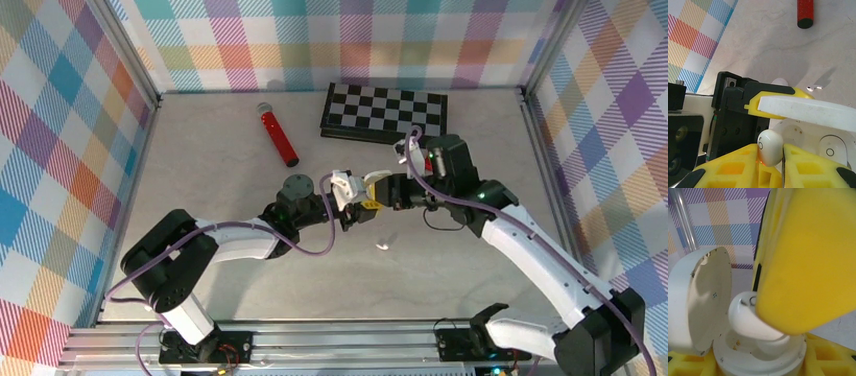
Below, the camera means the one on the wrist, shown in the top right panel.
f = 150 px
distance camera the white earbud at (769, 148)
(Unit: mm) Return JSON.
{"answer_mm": 83}
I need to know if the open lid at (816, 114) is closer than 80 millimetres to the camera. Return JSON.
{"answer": true}
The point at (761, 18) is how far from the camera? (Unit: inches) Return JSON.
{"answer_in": 20.8}
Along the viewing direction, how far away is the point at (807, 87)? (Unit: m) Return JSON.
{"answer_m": 0.328}
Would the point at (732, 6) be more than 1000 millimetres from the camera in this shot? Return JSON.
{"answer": false}
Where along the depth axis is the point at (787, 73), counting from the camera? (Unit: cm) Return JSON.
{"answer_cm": 38.8}
